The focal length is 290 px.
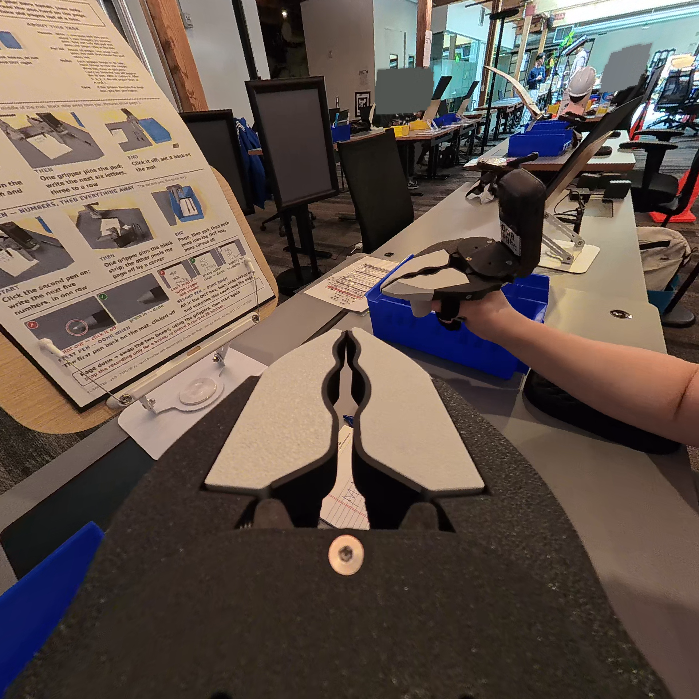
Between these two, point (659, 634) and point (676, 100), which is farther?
point (676, 100)

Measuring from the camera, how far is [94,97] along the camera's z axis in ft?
1.091

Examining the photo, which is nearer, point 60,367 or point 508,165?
point 60,367

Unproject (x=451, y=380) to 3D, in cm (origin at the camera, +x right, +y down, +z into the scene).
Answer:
(17.6, 5.4, 50.7)

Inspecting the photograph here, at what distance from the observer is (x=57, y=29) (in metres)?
0.329

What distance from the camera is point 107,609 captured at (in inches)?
1.80

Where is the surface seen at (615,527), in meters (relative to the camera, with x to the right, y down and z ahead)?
(0.291, 0.195, 0.320)

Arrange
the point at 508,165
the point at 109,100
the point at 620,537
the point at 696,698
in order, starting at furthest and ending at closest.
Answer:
the point at 508,165 → the point at 109,100 → the point at 620,537 → the point at 696,698

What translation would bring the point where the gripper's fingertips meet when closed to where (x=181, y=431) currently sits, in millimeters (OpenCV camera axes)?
(-263, 137, 318)

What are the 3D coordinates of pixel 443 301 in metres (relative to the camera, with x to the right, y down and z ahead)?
(0.109, -0.056, 0.341)

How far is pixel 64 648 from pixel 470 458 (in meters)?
0.078

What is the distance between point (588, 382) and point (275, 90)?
982 mm

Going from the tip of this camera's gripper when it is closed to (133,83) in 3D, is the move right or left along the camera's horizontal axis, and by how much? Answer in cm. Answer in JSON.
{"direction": "left", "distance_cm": 26.6}

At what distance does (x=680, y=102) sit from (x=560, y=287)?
22.283 ft

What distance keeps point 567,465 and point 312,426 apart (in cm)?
43.6

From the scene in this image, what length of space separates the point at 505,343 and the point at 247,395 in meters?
0.386

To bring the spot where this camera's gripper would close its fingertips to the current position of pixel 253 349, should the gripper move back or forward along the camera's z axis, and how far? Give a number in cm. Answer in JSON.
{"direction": "forward", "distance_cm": 47.5}

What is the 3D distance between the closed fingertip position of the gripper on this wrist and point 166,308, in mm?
329

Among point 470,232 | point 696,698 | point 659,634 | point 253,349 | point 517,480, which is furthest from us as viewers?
point 470,232

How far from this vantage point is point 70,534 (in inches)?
14.12

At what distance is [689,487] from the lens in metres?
0.345

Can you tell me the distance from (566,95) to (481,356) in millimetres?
3969

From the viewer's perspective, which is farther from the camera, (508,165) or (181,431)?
(508,165)

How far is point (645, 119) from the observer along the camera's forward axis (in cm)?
472.1

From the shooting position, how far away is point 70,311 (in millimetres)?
310

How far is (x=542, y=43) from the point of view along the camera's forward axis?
4.908m

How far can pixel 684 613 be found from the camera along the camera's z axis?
265 millimetres
